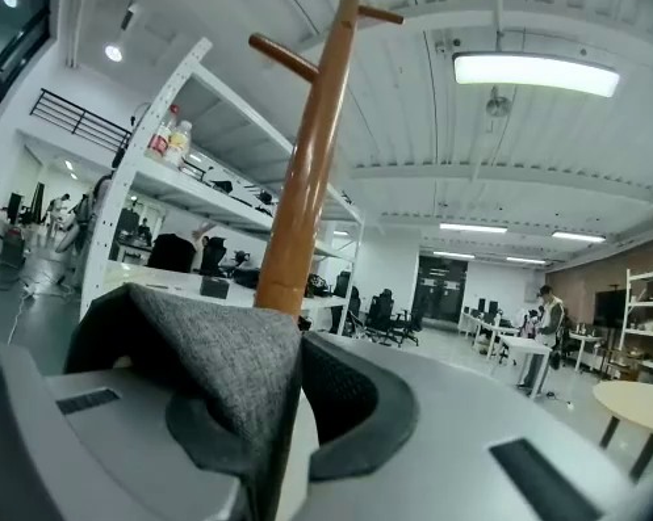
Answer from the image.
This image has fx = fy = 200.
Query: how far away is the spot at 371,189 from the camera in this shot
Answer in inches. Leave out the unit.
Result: 133.8
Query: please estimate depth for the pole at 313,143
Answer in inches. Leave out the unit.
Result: 4.7
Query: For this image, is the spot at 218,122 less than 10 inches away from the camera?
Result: no
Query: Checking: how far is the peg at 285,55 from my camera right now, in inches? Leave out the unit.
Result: 4.9
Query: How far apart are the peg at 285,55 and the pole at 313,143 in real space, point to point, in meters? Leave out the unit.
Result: 0.115
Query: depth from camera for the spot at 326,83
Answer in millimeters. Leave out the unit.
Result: 124
